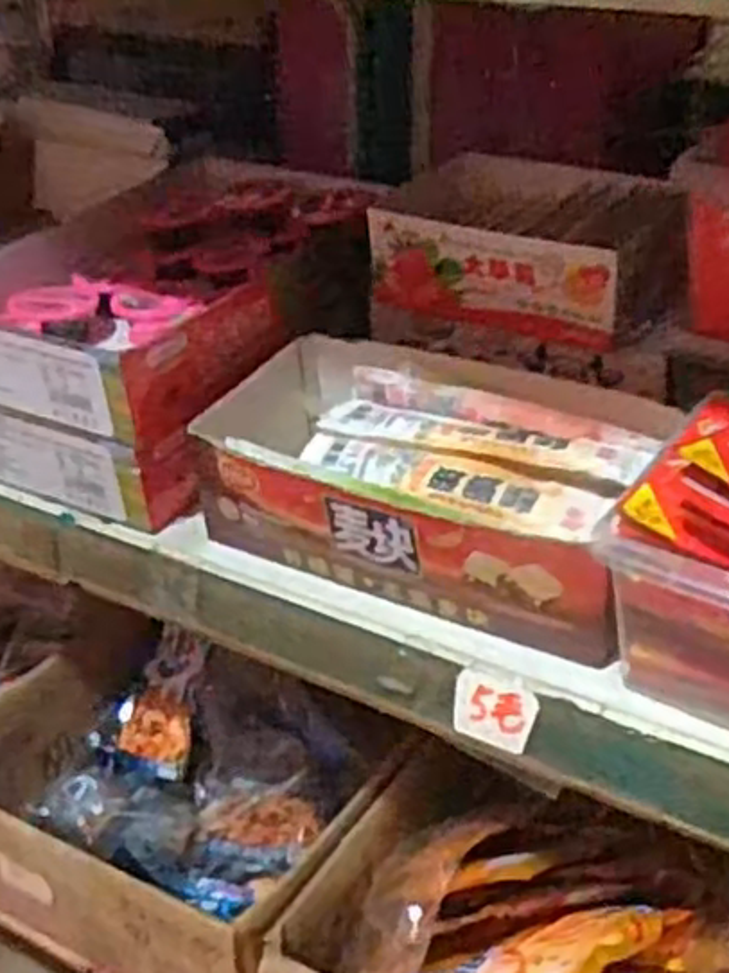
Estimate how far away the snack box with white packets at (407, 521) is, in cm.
63.6
